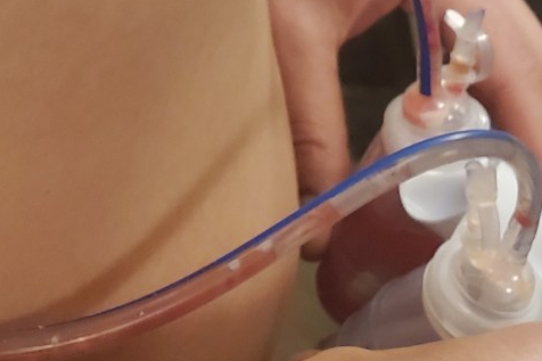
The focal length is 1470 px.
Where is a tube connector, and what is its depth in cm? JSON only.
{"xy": [482, 270], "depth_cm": 36.8}
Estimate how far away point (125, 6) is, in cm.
32.7
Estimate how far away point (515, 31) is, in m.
0.451
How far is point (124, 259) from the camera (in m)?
0.358
